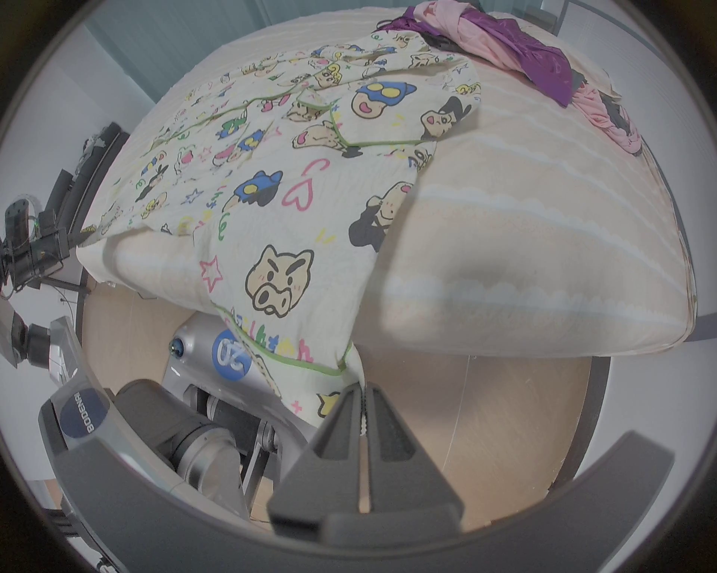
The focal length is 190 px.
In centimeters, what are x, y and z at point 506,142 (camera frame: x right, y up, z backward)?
(15.2, 14.6, -13.7)

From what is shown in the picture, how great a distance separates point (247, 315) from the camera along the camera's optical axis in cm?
10.8

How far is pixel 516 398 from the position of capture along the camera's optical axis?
0.448m

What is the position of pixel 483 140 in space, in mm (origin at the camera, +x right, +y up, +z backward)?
(122, 142, -139)

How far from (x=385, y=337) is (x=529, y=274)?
0.118 metres

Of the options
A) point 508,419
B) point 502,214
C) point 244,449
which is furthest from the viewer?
point 508,419

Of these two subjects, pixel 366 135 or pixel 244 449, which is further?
pixel 244 449

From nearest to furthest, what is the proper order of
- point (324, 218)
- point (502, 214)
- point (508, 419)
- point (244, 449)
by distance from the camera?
point (324, 218)
point (502, 214)
point (244, 449)
point (508, 419)

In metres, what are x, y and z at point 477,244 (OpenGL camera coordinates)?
(0.085, 0.030, -0.122)

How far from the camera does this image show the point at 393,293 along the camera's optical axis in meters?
0.124

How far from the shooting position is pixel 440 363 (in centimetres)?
50.2

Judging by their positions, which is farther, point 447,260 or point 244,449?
point 244,449

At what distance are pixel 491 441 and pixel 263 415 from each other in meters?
0.648

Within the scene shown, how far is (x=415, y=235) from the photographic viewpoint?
127mm

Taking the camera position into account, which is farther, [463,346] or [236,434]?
[236,434]

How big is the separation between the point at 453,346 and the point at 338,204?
0.415 ft

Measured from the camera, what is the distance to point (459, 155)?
0.138 metres

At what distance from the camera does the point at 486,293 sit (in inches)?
4.64

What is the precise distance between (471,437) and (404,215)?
2.184ft

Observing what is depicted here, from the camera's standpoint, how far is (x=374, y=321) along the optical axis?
0.424ft

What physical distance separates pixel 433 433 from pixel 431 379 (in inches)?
6.66

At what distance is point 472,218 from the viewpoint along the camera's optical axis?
0.126m

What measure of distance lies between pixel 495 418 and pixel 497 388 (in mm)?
97
